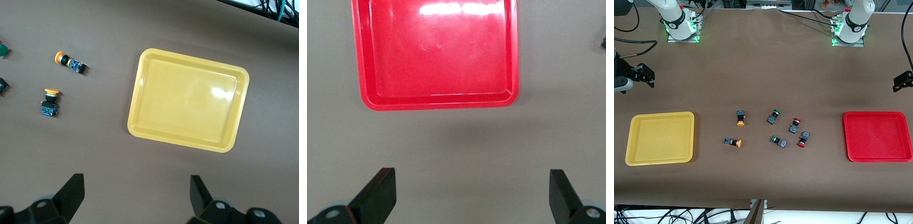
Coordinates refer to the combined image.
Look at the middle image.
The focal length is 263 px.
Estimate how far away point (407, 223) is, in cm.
62.1
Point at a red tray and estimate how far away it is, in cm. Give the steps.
Position in the image: (434, 42)
Edge pixels: (356, 47), (518, 41)
Span in pixels = √((518 - 356)² + (47 - 41)²) = 162 px
Physical span ≈ 33.1 cm
Distance = focal length · physical span / span in pixels = 263 · 33.1 / 162 = 53.7 cm
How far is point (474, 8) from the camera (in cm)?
55.0
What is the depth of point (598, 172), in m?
0.61
